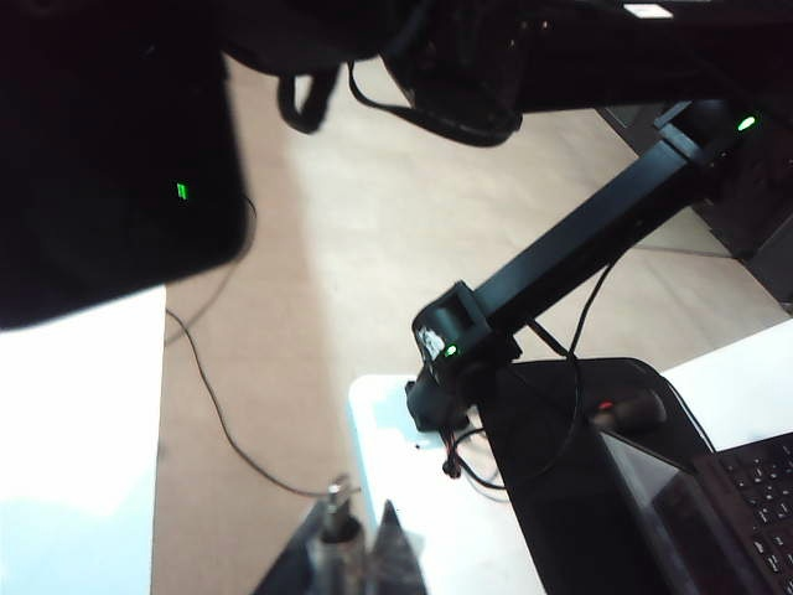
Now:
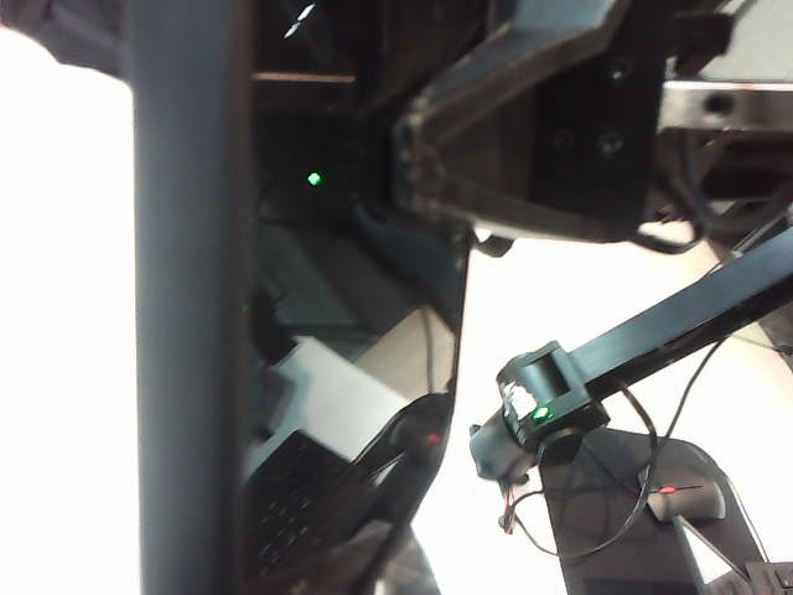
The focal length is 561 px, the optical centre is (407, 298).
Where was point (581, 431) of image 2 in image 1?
[493, 364]
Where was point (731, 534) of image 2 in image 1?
[675, 435]
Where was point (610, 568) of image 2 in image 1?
[557, 488]
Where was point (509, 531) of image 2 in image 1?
[456, 475]
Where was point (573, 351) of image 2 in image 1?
[477, 289]
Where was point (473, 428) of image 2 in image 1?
[409, 385]
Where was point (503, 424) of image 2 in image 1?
[427, 372]
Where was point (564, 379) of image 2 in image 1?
[468, 315]
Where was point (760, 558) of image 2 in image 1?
[706, 450]
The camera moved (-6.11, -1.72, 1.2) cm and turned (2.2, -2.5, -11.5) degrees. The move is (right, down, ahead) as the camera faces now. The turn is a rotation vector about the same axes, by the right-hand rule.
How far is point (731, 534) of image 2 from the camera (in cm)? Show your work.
In image 1: (675, 435)
Lens distortion: small
Without the rotation = (675, 435) rotated by (-2.2, 2.5, 11.5) degrees = (673, 516)
Disparity in x = 673 − 731 = -58 px
Pixels from centre = 673 − 407 = 266 px
Depth = (focal length × move right − pixels from centre × move ahead) / disparity = (561 × (-6.11) − 266 × 1.2) / (-58) = (-3427.71 − 319.2) / (-58) = -3746.91 / (-58) = 64.6 cm
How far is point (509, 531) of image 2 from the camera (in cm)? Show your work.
In image 1: (456, 475)
Lens distortion: small
Without the rotation = (456, 475) rotated by (-2.2, 2.5, 11.5) degrees = (442, 508)
Disparity in x = 442 − 509 = -67 px
Pixels from centre = 442 − 407 = 35 px
Depth = (focal length × move right − pixels from centre × move ahead) / disparity = (561 × (-6.11) − 35 × 1.2) / (-67) = (-3427.71 − 42) / (-67) = -3469.71 / (-67) = 51.8 cm
